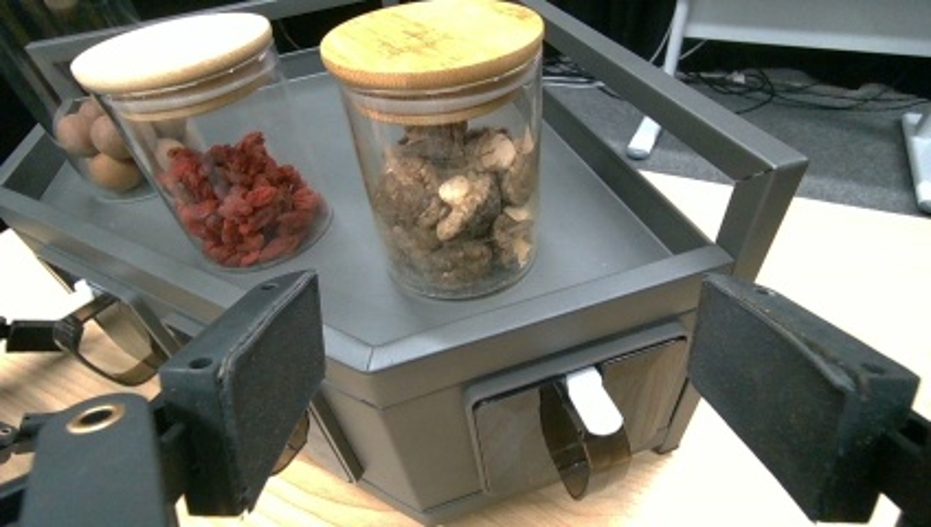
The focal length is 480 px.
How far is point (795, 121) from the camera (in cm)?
156.5
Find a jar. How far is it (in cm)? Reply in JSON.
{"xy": [431, 62], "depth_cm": 12.4}
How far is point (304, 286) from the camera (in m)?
0.089
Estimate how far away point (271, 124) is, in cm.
17.9
